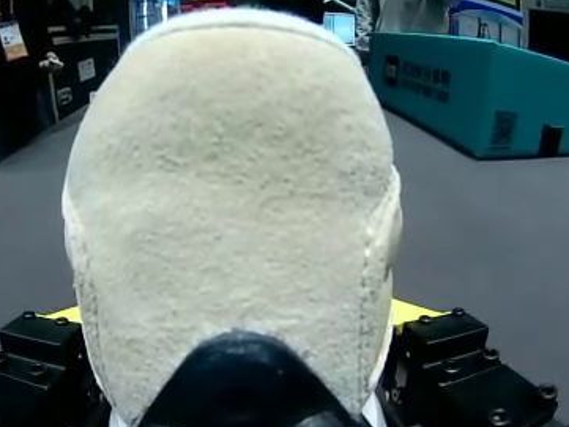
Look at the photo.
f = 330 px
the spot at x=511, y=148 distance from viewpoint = 349 millimeters
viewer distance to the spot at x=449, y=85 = 382 millimeters
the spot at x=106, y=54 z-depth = 2042 millimeters
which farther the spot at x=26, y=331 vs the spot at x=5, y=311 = the spot at x=5, y=311
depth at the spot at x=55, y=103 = 1575 millimeters
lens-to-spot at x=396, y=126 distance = 470 millimeters
